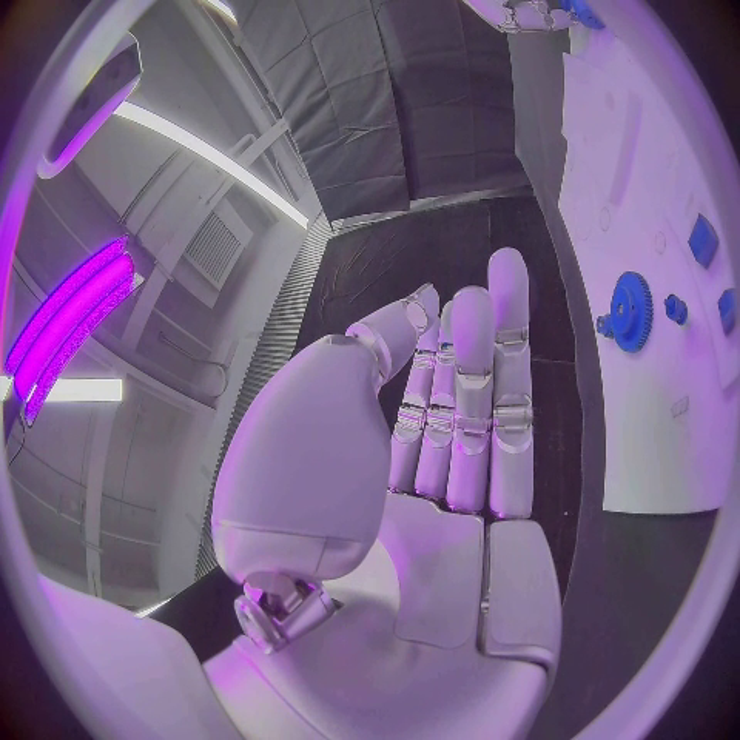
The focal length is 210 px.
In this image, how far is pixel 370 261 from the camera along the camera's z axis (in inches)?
44.11

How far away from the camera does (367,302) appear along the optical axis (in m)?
1.017

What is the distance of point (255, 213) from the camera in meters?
1.613

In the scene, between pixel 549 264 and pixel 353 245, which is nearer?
pixel 549 264

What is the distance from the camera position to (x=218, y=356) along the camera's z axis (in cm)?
137.2

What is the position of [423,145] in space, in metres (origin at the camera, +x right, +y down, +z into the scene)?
(0.265, -0.959, 0.848)

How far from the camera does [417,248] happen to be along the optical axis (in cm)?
100.6

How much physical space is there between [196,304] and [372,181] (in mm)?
1488

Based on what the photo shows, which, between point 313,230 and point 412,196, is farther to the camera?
point 313,230

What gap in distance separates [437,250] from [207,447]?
175.8 centimetres

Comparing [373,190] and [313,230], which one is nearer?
[373,190]

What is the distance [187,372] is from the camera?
1.228 metres

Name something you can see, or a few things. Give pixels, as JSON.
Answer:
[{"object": "gear", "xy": [629, 307]}]

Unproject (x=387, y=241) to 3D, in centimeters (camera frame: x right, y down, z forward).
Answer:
(8.4, -60.4, 112.5)

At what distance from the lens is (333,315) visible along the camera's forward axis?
109.5 cm

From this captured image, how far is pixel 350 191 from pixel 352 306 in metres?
0.622

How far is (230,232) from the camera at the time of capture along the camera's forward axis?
1406 mm

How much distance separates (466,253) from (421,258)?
220 millimetres
